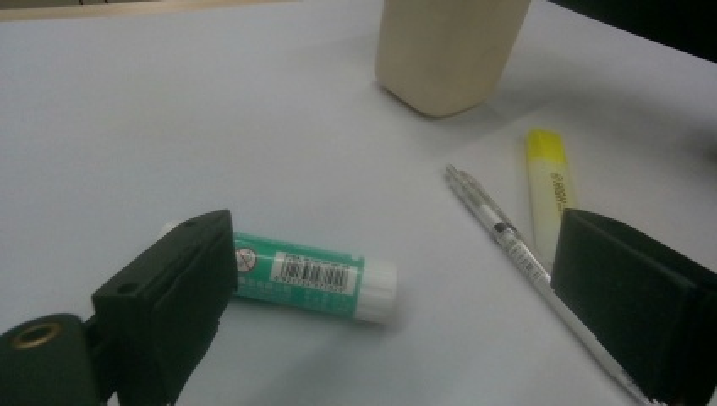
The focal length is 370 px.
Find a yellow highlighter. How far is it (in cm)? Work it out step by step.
Pixel: (548, 175)
Edges: (532, 200), (574, 196)
Size in pixels = sqrt((574 - 532)**2 + (200 - 196)**2) = 42 px
True size ~ 2.4 cm
Distance from the camera = focal length * true size / size in pixels = 370 * 2.4 / 42 = 21.1 cm
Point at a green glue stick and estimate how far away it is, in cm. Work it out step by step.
Pixel: (310, 278)
Edges: (306, 307), (318, 249)
Size in pixels = sqrt((318 - 306)**2 + (307 - 249)**2) = 59 px
True size ~ 2.3 cm
Distance from the camera = focal length * true size / size in pixels = 370 * 2.3 / 59 = 14.4 cm
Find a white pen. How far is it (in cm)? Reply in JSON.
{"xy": [467, 188], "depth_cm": 21.7}
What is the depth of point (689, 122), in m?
0.336
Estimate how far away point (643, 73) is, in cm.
40.7
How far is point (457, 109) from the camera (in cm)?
28.0
